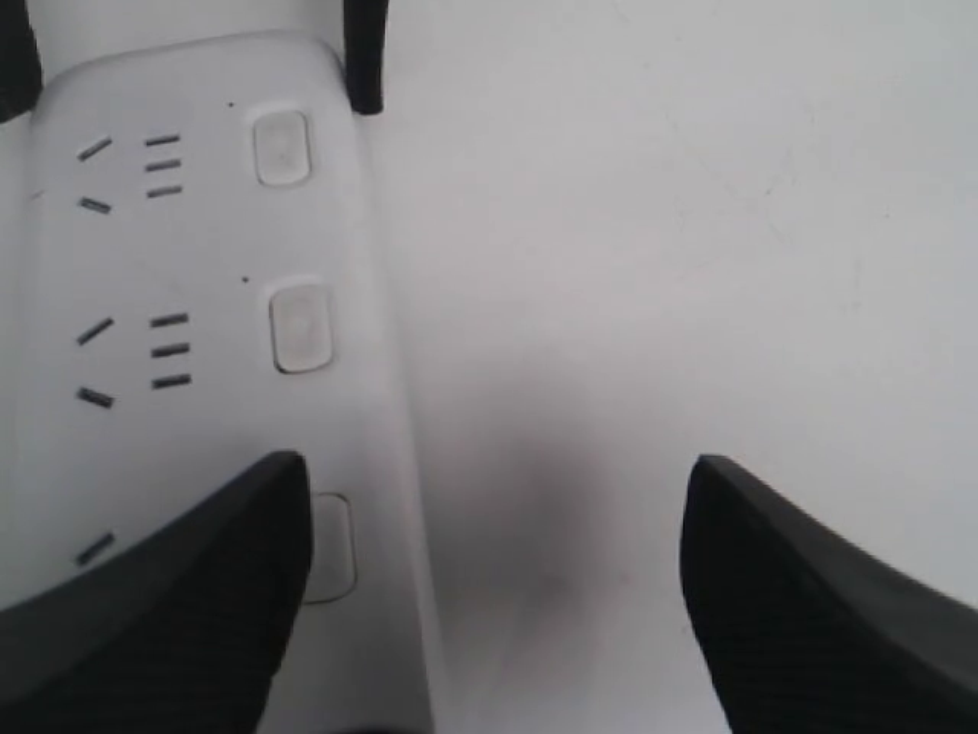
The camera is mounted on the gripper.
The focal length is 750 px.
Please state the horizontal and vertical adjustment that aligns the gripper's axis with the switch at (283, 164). left 44 mm and up 51 mm
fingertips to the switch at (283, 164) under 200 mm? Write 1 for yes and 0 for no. 1
